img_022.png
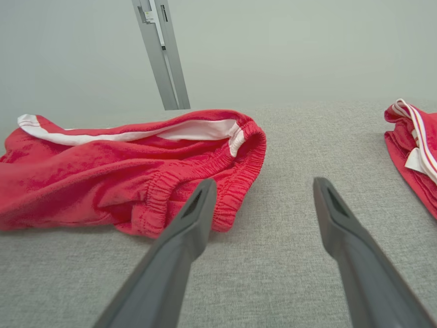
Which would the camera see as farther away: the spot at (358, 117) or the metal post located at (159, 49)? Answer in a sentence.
Between the spot at (358, 117) and the metal post located at (159, 49), the more distant from the lens is the metal post located at (159, 49).
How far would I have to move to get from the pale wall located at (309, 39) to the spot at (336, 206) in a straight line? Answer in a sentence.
The direct distance between the pale wall located at (309, 39) and the spot at (336, 206) works out to 63.8 cm.
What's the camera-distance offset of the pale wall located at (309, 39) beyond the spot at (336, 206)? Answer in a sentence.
From the viewpoint, the pale wall located at (309, 39) is farther than the spot at (336, 206) by approximately 50.8 cm.
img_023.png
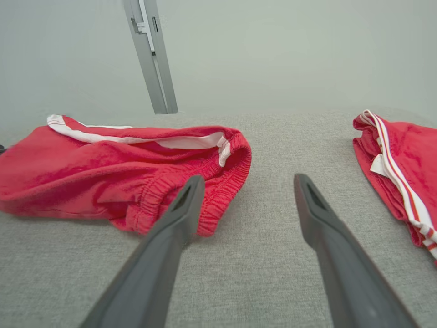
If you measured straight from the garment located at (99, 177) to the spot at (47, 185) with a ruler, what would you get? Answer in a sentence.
The distance from the garment located at (99, 177) to the spot at (47, 185) is 4.2 cm.
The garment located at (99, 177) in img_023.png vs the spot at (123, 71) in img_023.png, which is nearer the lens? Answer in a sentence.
Depth-wise, of the garment located at (99, 177) in img_023.png and the spot at (123, 71) in img_023.png, the nearer is the garment located at (99, 177) in img_023.png.
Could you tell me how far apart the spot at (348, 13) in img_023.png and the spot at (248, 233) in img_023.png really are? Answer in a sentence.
The vector from the spot at (348, 13) in img_023.png to the spot at (248, 233) in img_023.png has a length of 66.1 cm.
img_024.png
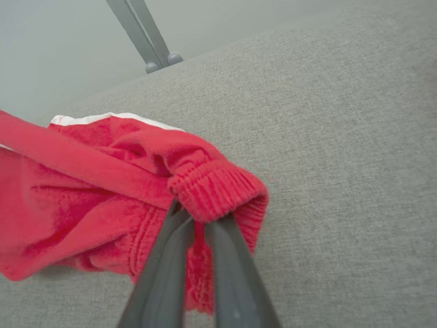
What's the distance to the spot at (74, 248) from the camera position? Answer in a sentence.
The spot at (74, 248) lies at roughly 13.1 cm from the camera.
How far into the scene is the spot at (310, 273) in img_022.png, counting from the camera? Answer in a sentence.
The spot at (310, 273) in img_022.png appears at a camera distance of 15.5 cm.
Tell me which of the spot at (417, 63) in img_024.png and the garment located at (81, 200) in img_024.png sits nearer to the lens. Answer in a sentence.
Out of the spot at (417, 63) in img_024.png and the garment located at (81, 200) in img_024.png, closest to the camera is the garment located at (81, 200) in img_024.png.
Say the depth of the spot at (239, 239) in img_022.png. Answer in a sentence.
The z-distance from the camera to the spot at (239, 239) in img_022.png is 18.4 cm.
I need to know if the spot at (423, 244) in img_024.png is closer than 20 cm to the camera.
Yes.
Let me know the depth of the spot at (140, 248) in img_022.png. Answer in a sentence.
The camera is separated from the spot at (140, 248) in img_022.png by 19.2 cm.
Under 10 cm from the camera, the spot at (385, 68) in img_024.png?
No.
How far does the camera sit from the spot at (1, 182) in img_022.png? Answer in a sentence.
The distance between the camera and the spot at (1, 182) in img_022.png comes out to 21.1 cm.
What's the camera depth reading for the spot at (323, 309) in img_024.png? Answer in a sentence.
Seen from the camera, the spot at (323, 309) in img_024.png lies at a depth of 12.5 cm.
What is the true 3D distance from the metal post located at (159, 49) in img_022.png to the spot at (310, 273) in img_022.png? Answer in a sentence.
As the crow flies, the metal post located at (159, 49) in img_022.png to the spot at (310, 273) in img_022.png is 65.2 cm.
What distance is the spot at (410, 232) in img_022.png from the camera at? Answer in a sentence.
The estimated depth of the spot at (410, 232) in img_022.png from the camera is 16.5 cm.
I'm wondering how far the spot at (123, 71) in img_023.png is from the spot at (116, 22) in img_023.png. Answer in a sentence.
The actual distance between the spot at (116, 22) in img_023.png and the spot at (123, 71) in img_023.png is close to 12.4 cm.
